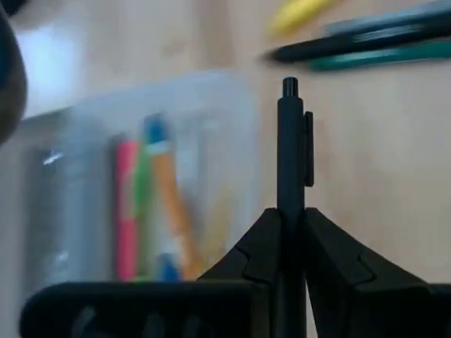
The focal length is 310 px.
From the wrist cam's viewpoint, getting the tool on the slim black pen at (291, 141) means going up.
